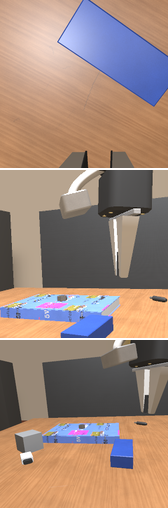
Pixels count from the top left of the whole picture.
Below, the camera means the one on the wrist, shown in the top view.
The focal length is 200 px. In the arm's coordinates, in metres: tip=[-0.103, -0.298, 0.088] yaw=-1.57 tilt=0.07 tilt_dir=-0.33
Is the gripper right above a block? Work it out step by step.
Block: pixel (119, 52)
Spot straight below the gripper: (105, 103)
Offset right in the image ~ 0.013 m
Offset up in the image ~ 0.047 m
Image right, in the arm's axes = (cos(yaw), sin(yaw)) = (cos(-1.57), sin(-1.57)) = (0.001, -1.000)
Image up, in the arm's axes = (-sin(yaw), cos(yaw)) = (1.000, 0.001)
Move = offset right * image right + offset up * image up = 0.013 * (0.001, -1.000) + 0.047 * (1.000, 0.001) = (0.047, -0.013) m
Target = tip + move = (-0.103, -0.298) + (0.047, -0.013) = (-0.056, -0.311) m
Distance to move = sqrt(0.047**2 + (-0.013)**2) = 0.049 m
Lined up (within 0.02 m)? 0.049 >= 0.02, so no
